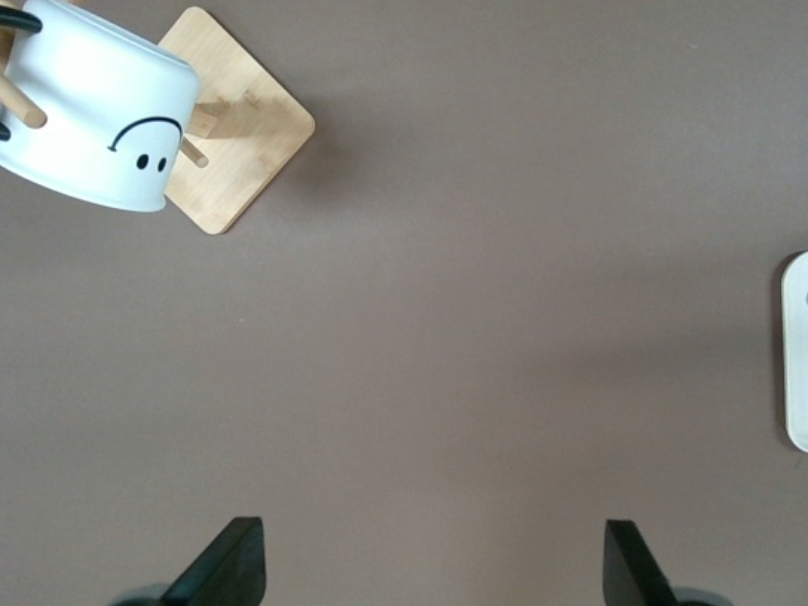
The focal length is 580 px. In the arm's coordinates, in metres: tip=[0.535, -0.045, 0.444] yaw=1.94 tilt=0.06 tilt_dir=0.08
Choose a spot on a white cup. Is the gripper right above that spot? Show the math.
White cup: pixel (115, 95)
Going straight down, the gripper lands at: (469, 329)
Gap right in the image ≈ -0.179 m
Gap up in the image ≈ 0.168 m
Image right, in the arm's axes = (cos(yaw), sin(yaw)) = (cos(1.94), sin(1.94)) = (-0.361, 0.933)
Image up, in the arm's axes = (-sin(yaw), cos(yaw)) = (-0.933, -0.361)
Move = gap right * image right + gap up * image up = -0.179 * (-0.361, 0.933) + 0.168 * (-0.933, -0.361) = (-0.092, -0.228) m
Goal = tip + move = (0.535, -0.045) + (-0.092, -0.228) = (0.443, -0.273) m
Distance to move = sqrt((-0.092)^2 + (-0.228)^2) = 0.246 m
Lined up (within 0.02 m)? 0.246 >= 0.02, so no
